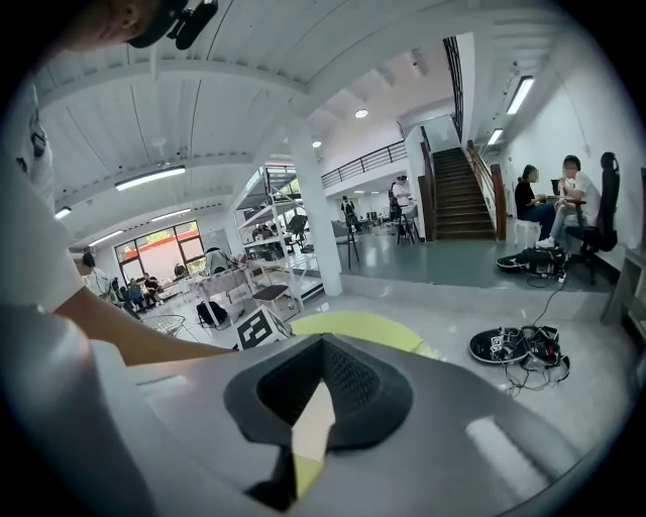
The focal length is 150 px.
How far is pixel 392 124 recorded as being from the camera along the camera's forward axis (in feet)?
15.710

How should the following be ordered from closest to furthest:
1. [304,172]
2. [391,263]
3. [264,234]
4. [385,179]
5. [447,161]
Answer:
[304,172] → [391,263] → [264,234] → [447,161] → [385,179]

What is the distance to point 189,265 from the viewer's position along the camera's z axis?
13.825ft

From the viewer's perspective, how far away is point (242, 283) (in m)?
2.233

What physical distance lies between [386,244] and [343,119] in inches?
261.45

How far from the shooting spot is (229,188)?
370.6 cm

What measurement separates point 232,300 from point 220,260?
123.3 cm

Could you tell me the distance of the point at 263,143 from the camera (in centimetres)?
213.0

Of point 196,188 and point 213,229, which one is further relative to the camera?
point 213,229

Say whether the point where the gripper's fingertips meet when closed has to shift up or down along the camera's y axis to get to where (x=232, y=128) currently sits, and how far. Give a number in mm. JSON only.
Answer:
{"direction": "up", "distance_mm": 1952}

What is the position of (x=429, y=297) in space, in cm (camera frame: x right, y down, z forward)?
(109.2, 40.2, 137.7)

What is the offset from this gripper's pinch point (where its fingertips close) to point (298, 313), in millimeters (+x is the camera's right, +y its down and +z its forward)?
(-331, 664, 1809)

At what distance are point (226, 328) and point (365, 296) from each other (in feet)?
6.563

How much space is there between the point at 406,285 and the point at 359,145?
6.986 metres

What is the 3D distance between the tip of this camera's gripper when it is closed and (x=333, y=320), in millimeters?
514

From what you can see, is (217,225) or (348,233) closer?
(348,233)

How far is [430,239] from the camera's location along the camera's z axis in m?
2.656

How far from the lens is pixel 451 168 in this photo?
336.7cm

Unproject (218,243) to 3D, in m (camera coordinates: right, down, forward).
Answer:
(-3.670, -0.516, 4.685)

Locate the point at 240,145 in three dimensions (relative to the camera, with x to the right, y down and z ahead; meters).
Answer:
(-1.467, -1.987, 2.130)

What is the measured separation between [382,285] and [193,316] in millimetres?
3367

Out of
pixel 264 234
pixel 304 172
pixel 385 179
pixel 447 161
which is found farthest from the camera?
pixel 385 179

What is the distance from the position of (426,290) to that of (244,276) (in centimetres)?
244.3

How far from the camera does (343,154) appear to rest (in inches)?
255.46

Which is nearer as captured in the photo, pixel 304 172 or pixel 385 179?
pixel 304 172

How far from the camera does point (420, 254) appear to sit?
83.89 inches

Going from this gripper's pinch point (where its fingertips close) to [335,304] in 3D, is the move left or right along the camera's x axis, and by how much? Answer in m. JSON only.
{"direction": "right", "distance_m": 0.157}
